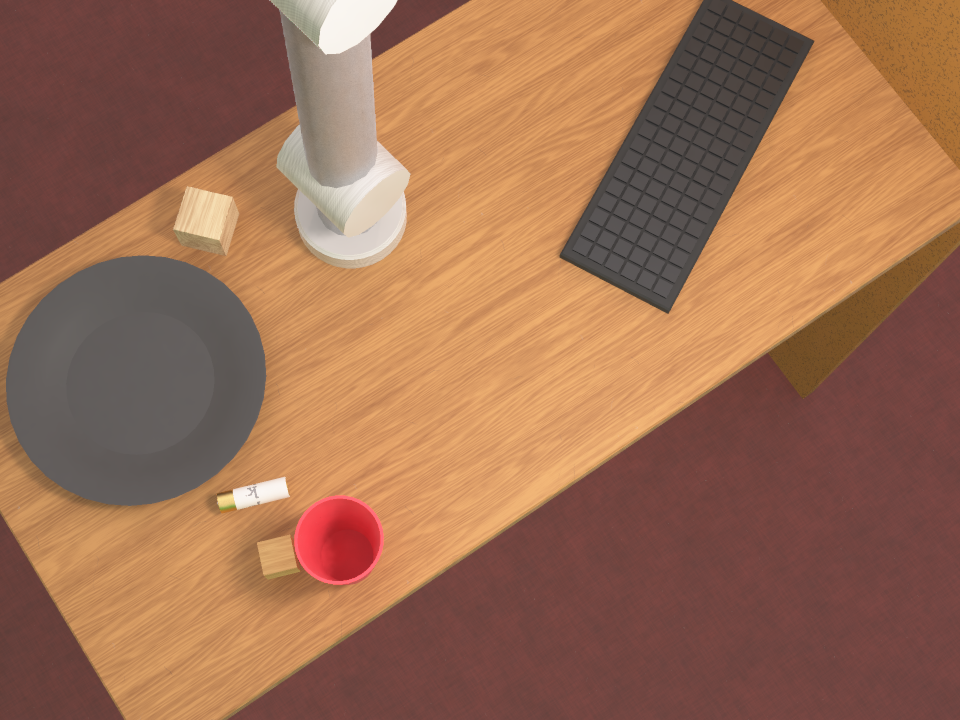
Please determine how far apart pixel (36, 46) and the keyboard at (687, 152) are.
The actual distance between pixel (36, 46) and the keyboard at (687, 152) is close to 1.44 metres.

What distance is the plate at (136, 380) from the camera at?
The range from the camera to the plate at (136, 380) is 1.47 metres.

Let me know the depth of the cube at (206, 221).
The cube at (206, 221) sits 1.47 metres from the camera.

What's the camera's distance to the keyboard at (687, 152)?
The keyboard at (687, 152) has a depth from the camera of 1.54 metres.

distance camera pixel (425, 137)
The camera is separated from pixel (425, 137) by 1.56 metres.

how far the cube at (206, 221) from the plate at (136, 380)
As the crow flies, the cube at (206, 221) to the plate at (136, 380) is 0.18 metres.

